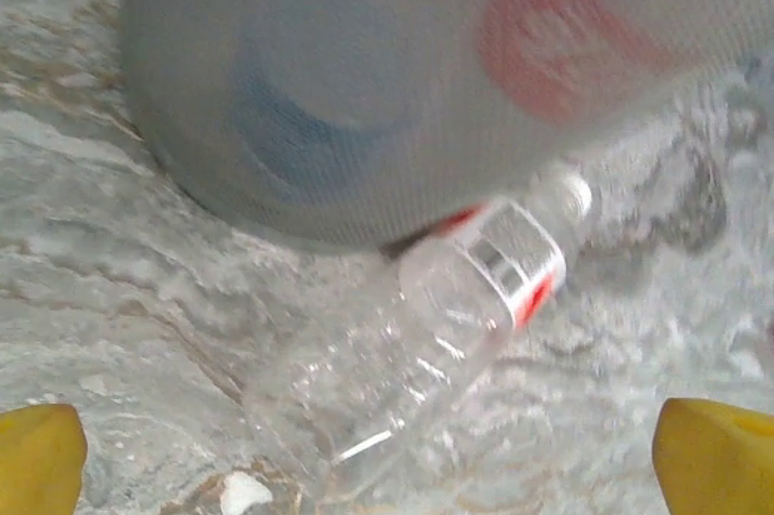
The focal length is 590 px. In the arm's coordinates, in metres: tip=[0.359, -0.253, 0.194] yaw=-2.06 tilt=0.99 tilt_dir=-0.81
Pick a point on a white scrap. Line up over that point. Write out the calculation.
White scrap: at (235, 496)
Spot straight below the gripper: (180, 477)
Error right in the image ≈ 0.024 m
Error up in the image ≈ -0.007 m
Image right, in the arm's axes = (cos(yaw), sin(yaw)) = (cos(-2.06), sin(-2.06)) = (-0.470, -0.883)
Image up, in the arm's axes = (-sin(yaw), cos(yaw)) = (0.883, -0.470)
Move = error right × image right + error up × image up = 0.024 × (-0.470, -0.883) + (-0.007) × (0.883, -0.470) = (-0.017, -0.018) m
Goal = tip + move = (0.359, -0.253) + (-0.017, -0.018) = (0.342, -0.271) m
Length of the move = √((-0.017)² + (-0.018)²) = 0.025 m
Lined up before moving (within 0.02 m)? 0.025 ≥ 0.02, so no
